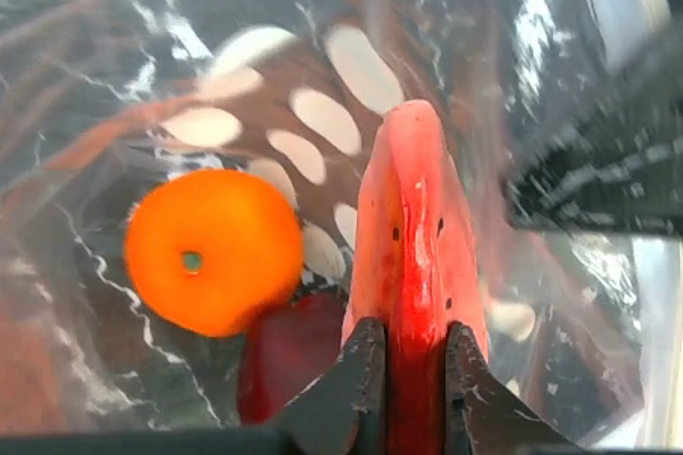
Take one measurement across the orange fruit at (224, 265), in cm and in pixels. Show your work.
Actual size ≈ 6.6 cm
Edge pixels: (167, 183), (258, 312)
Apparent size = √((258 - 167)² + (312 - 183)²) = 158 px
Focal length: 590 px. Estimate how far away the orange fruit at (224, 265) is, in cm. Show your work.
Depth = focal length × actual size / apparent size = 590 × 6.6 / 158 = 24.6 cm
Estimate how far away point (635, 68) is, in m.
0.098
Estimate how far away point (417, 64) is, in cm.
32.7
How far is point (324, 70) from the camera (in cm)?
31.5
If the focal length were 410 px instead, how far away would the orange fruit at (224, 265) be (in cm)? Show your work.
Depth = focal length × actual size / apparent size = 410 × 6.6 / 158 = 17.1 cm
